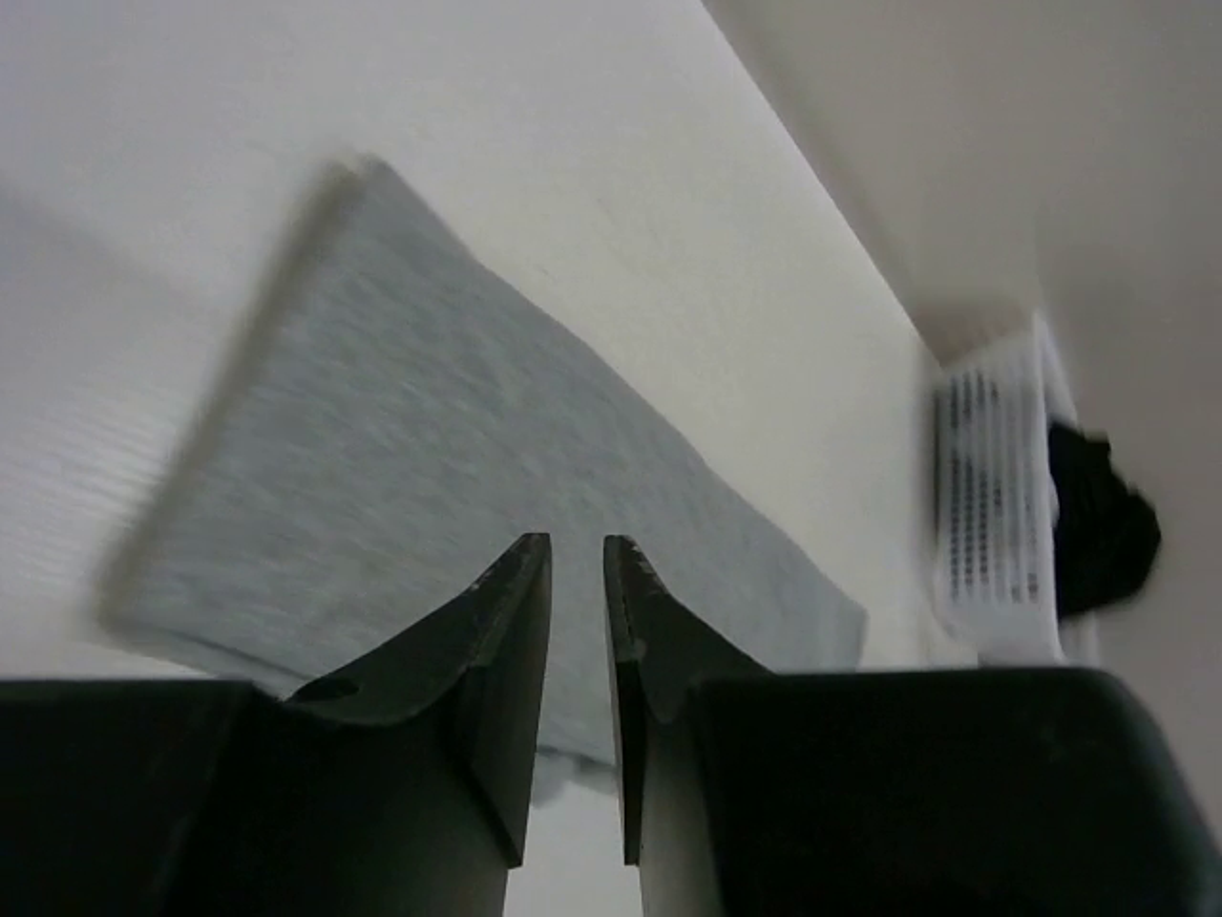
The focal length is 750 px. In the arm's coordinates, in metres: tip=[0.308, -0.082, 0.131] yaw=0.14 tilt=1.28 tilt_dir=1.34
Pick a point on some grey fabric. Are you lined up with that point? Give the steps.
Grey fabric: at (478, 440)
Where the gripper would land if lowered vertically: (278, 582)
Gap right in the picture: about 0.075 m
Gap up in the picture: about 0.059 m
Picture right, in the arm's axes = (cos(yaw), sin(yaw)) = (cos(0.14), sin(0.14)) = (0.990, 0.140)
Picture up, in the arm's axes = (-sin(yaw), cos(yaw)) = (-0.140, 0.990)
Move = gap right * picture right + gap up * picture up = 0.075 * (0.990, 0.140) + 0.059 * (-0.140, 0.990) = (0.066, 0.069) m
New position = tip + move = (0.308, -0.082) + (0.066, 0.069) = (0.374, -0.013) m
Distance to move = sqrt(0.066^2 + 0.069^2) = 0.095 m
Lined up (within 0.02 m)? 0.095 >= 0.02, so no
